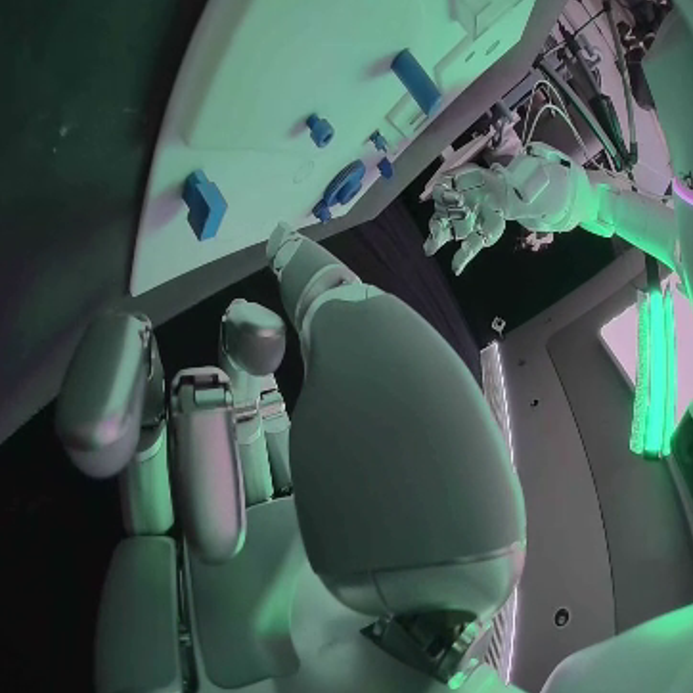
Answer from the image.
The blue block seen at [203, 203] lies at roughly 110 millimetres from the camera.
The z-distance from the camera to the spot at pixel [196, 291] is 251 millimetres.
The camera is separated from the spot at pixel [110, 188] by 76 millimetres.
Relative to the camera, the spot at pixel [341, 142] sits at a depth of 203 millimetres.
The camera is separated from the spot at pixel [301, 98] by 109 millimetres.
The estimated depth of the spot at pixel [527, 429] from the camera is 1870 millimetres.
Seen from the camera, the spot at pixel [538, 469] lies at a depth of 1530 millimetres.
